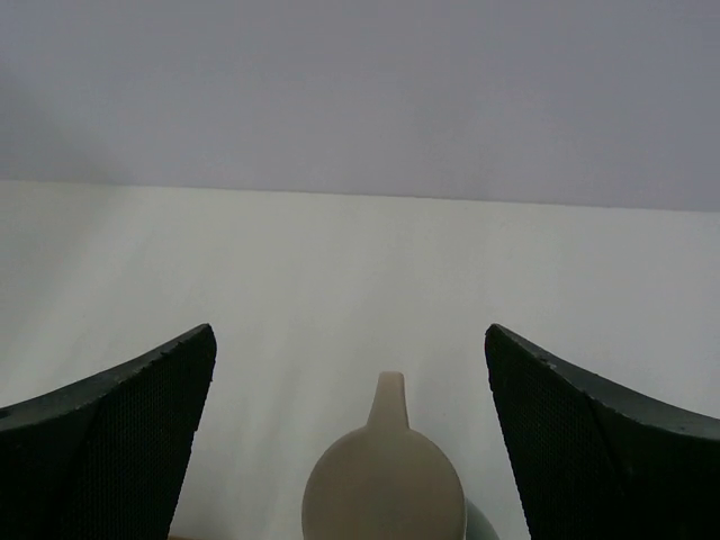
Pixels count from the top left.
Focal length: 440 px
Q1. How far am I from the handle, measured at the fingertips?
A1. Approximately 2.9 cm

